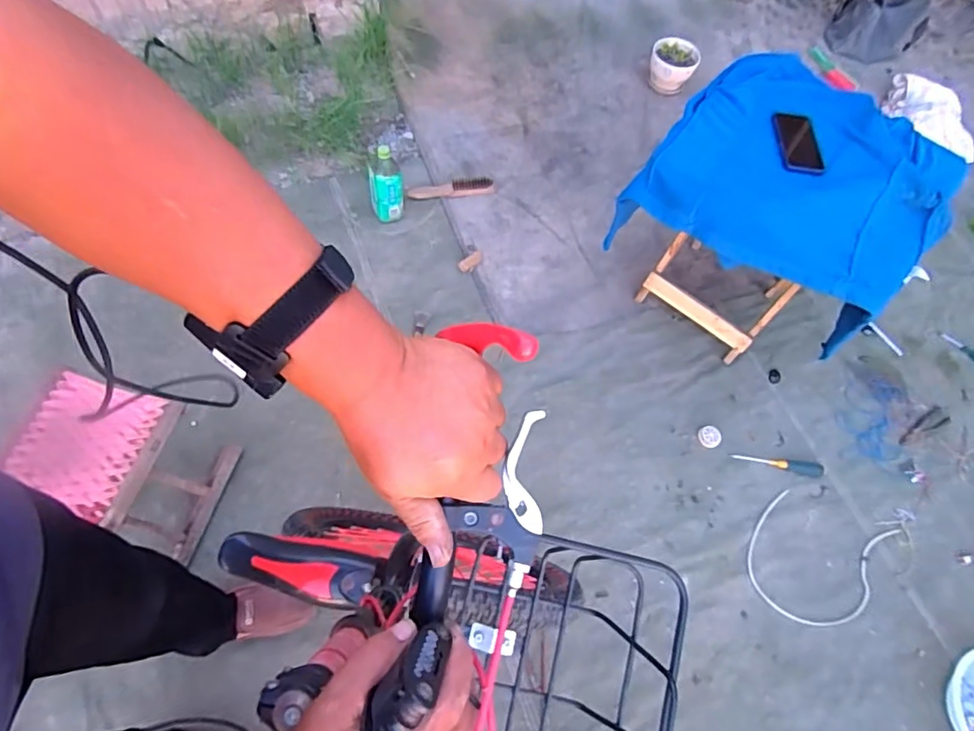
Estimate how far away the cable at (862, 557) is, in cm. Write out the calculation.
Edge pixels: (745, 549), (871, 588)
Physical size parallel to the image plane ≈ 29.6 cm
Size in the image = √((871 − 745)² + (588 − 549)²) = 132 px
Focal length ≈ 550 px
Depth = focal length × physical size ÷ size in the image = 550 × 29.6 ÷ 132 = 123.3 cm
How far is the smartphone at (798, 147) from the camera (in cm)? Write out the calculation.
Edge pixels: (789, 113), (805, 173)
Physical size parallel to the image plane ≈ 12.3 cm
Size in the image = √((805 − 789)² + (173 − 113)²) = 62 px
Depth = focal length × physical size ÷ size in the image = 550 × 12.3 ÷ 62 = 109.1 cm
